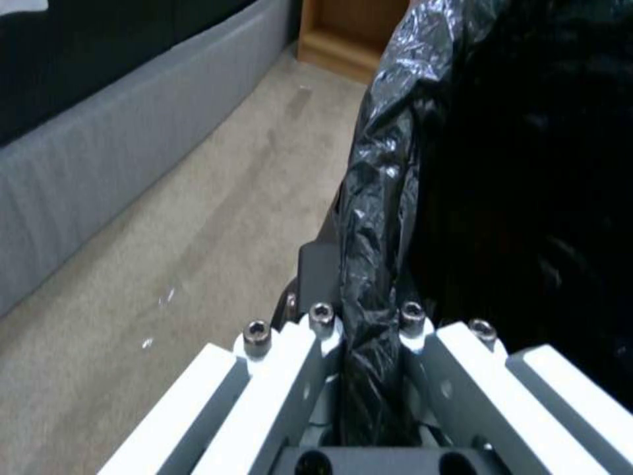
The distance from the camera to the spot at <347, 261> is 10.1cm.
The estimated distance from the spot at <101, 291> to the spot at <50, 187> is 14.1cm.
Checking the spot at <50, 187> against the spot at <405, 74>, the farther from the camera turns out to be the spot at <50, 187>.
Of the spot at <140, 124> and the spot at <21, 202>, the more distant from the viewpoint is the spot at <140, 124>.
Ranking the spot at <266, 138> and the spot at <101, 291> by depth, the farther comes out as the spot at <266, 138>.
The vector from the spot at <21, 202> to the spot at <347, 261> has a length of 53.1cm.
